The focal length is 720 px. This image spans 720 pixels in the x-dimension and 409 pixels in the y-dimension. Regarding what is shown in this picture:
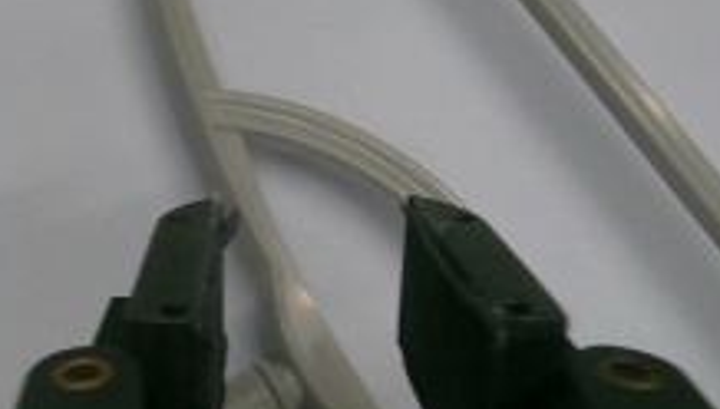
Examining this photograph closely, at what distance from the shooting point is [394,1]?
188 mm

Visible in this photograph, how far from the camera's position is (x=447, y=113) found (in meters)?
0.177

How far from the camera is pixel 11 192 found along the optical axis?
0.443 feet

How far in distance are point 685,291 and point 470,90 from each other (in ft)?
0.219

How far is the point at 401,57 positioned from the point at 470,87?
19 millimetres

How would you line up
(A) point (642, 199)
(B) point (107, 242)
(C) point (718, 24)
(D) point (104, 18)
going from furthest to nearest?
1. (C) point (718, 24)
2. (A) point (642, 199)
3. (D) point (104, 18)
4. (B) point (107, 242)

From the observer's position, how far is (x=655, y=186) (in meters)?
0.187

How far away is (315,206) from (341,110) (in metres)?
0.027

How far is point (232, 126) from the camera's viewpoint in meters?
0.146

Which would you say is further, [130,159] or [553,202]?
[553,202]

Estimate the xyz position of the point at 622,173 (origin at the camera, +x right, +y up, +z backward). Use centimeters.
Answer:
(6.2, 0.7, -18.5)

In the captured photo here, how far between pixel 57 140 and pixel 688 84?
162 millimetres

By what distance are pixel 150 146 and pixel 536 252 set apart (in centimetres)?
8.8

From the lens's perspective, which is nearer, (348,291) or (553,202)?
(348,291)

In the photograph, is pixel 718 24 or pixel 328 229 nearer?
pixel 328 229

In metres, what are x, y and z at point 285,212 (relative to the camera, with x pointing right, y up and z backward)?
(-0.016, -0.002, -0.151)

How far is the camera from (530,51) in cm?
19.4

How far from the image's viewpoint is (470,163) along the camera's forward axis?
173mm

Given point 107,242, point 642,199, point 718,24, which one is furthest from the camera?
point 718,24

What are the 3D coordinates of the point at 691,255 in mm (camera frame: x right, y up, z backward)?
(76, -12, -180)

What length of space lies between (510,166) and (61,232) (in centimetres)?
10.3

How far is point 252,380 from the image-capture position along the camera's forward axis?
0.114m

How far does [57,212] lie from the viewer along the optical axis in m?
0.137
